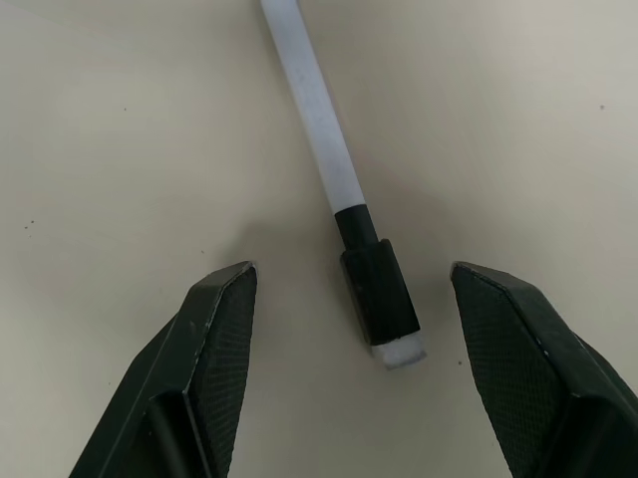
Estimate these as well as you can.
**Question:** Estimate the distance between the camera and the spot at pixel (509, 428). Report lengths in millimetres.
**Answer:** 71 millimeters

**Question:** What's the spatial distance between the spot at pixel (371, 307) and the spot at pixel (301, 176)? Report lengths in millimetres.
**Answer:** 39 millimeters

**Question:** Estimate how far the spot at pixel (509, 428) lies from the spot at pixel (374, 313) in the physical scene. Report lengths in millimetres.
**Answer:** 37 millimeters

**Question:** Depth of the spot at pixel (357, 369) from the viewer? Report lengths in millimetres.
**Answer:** 99 millimeters

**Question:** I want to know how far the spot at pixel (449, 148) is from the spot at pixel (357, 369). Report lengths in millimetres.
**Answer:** 63 millimeters

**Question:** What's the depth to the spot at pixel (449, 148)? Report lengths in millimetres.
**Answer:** 107 millimeters

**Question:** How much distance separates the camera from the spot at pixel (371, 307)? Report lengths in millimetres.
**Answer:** 97 millimeters

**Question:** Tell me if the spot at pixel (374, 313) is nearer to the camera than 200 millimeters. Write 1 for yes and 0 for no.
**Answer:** 1

